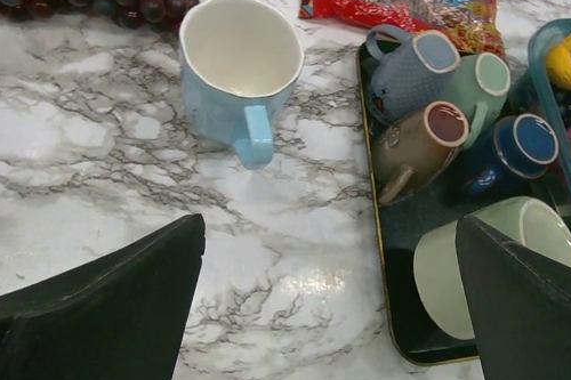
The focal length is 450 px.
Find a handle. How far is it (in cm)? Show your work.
Location: (255, 148)
Opposite edges: (253, 105), (253, 168)
Span in pixels = 168 - 105 = 63 px
Actual span ≈ 4.3 cm
Distance = focal length × actual span / span in pixels = 450 × 4.3 / 63 = 30.7 cm
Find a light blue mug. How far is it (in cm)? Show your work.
Location: (242, 56)
Opposite edges: (211, 138), (256, 0)
Span in pixels = √((256 - 211)² + (138 - 0)²) = 145 px
Actual span ≈ 10.9 cm
Distance = focal length × actual span / span in pixels = 450 × 10.9 / 145 = 33.8 cm
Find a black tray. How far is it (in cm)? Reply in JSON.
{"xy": [434, 205], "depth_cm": 44.0}
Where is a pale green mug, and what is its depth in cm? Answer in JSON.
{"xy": [477, 88], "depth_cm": 43.3}
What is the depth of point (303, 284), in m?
0.372
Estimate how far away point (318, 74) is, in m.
0.450
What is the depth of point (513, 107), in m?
0.490
